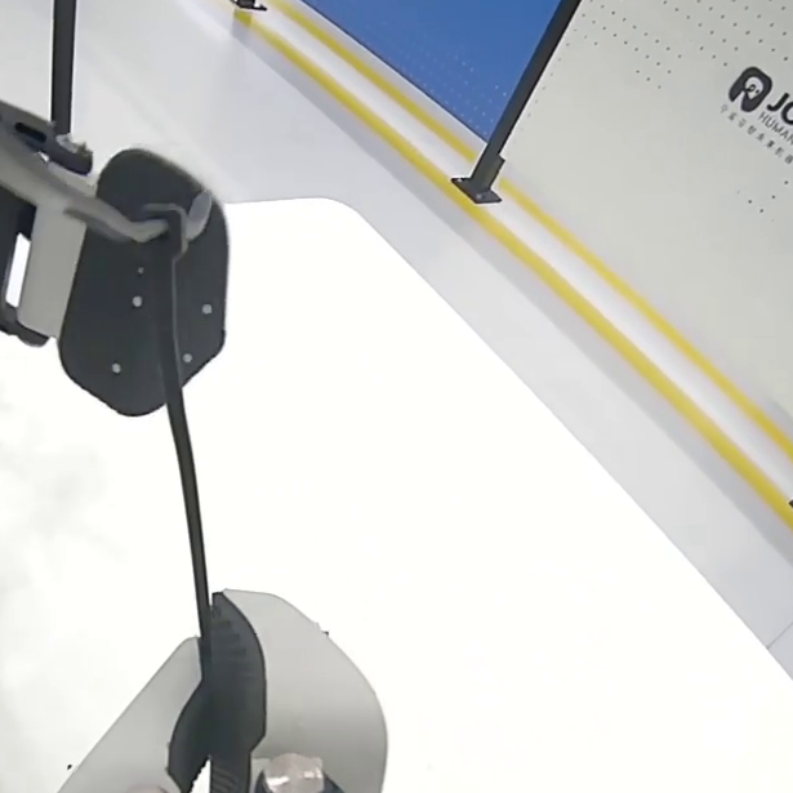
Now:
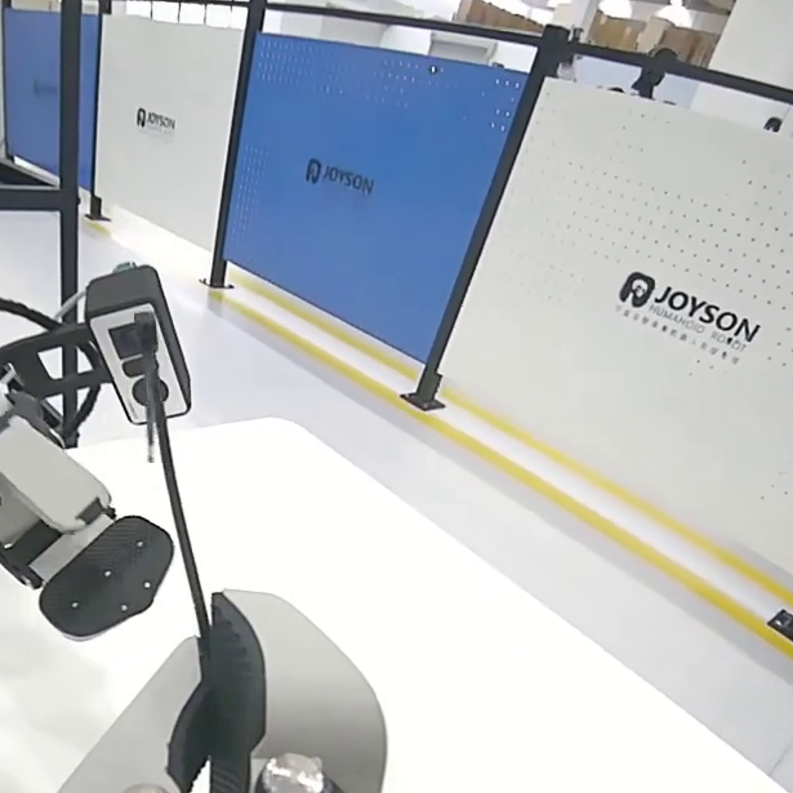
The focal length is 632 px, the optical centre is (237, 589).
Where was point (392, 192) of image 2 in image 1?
out of view
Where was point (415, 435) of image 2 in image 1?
[461, 232]
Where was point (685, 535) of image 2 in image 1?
[726, 393]
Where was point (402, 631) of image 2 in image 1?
[460, 515]
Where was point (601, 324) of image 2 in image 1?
[701, 126]
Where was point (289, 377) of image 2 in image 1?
[318, 145]
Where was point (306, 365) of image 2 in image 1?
[339, 132]
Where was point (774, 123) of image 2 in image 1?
out of view
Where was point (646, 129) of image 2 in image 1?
out of view
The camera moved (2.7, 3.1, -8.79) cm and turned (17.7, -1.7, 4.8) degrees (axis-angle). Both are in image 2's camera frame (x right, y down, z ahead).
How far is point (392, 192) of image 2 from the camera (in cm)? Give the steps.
Same point in image 1: out of view, so can't triangulate
Estimated depth: about 179.2 cm
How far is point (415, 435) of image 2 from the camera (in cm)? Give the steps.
Same point in image 1: (461, 232)
Lens distortion: too large to triangulate
Estimated depth: about 186.4 cm
